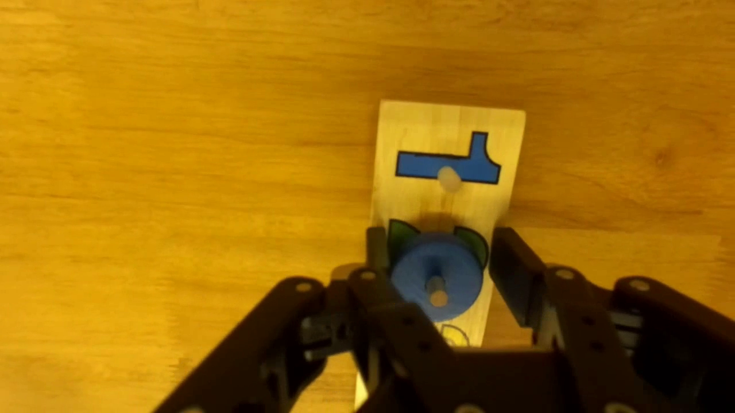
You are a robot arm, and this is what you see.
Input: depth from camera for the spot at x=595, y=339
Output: 9.0 centimeters
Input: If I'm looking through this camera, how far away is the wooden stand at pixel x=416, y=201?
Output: 16.5 centimeters
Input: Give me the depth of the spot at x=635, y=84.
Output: 15.7 centimeters
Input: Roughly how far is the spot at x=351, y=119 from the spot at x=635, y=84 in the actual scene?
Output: 10.7 centimeters
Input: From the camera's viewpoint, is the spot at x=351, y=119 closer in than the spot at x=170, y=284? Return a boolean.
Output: true
